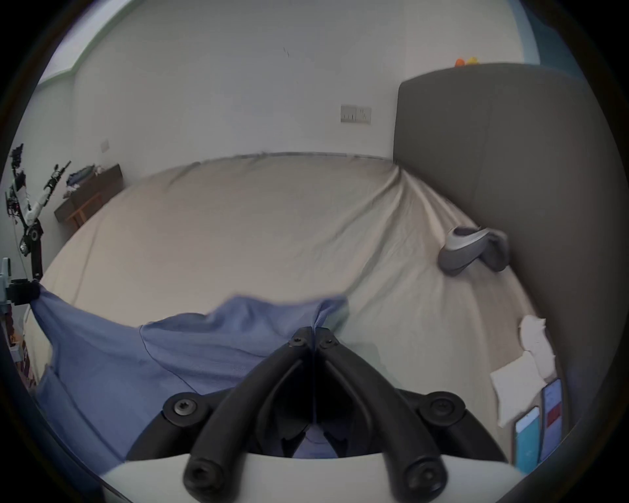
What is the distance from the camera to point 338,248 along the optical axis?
34.1cm

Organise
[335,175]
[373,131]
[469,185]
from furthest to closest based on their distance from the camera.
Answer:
[373,131] > [335,175] > [469,185]

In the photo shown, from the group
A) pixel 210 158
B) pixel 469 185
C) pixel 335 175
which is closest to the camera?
pixel 469 185

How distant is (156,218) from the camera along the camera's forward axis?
466 mm

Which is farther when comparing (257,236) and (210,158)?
(210,158)

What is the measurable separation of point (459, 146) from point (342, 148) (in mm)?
736

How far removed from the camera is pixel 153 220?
0.457 meters

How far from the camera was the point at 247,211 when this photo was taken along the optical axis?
0.460 metres

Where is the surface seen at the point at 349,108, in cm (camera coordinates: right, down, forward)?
(20.1, -82.0, 84.5)

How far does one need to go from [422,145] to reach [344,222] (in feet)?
1.906

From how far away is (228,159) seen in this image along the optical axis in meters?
0.983

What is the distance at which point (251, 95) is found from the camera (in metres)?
0.785

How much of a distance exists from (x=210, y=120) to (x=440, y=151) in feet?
4.092

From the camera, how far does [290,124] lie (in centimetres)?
91.7

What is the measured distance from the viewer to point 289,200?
19.61 inches

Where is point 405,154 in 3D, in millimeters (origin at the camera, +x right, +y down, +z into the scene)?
(465, -502, 798)

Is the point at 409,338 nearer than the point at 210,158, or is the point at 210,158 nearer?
the point at 409,338

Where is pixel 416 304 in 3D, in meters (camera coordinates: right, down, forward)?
(0.151, 0.078, 0.241)

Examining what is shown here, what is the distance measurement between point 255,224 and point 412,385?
41.4 centimetres

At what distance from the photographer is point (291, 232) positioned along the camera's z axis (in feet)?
1.251

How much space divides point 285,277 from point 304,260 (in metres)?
0.048

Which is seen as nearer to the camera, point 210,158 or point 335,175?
point 335,175

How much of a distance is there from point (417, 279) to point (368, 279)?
8.8cm
